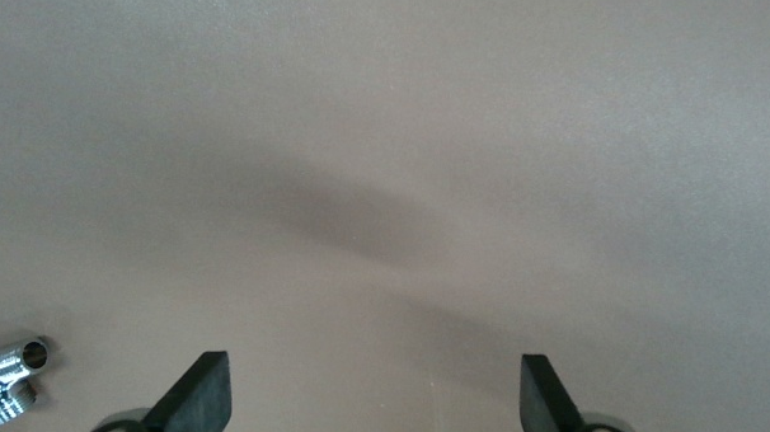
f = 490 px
(1) Is the separation between the small metal fitting at [22, 360] and the tool tip below 140 mm? Reply YES or NO.
Solution: NO
